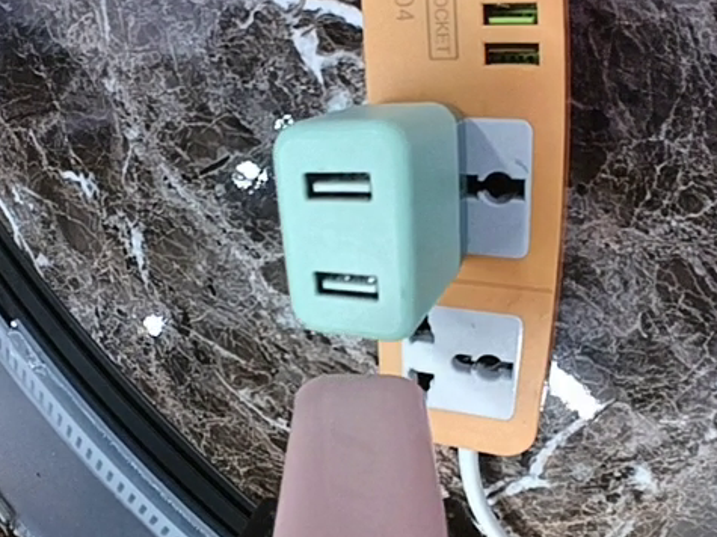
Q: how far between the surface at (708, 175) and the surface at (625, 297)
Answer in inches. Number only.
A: 1.8
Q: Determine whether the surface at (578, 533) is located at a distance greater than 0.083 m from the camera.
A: yes
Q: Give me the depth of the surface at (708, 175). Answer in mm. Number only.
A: 122
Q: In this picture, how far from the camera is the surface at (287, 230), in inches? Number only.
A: 3.6
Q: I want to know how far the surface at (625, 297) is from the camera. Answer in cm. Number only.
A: 14.4
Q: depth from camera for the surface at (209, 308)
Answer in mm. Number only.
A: 216
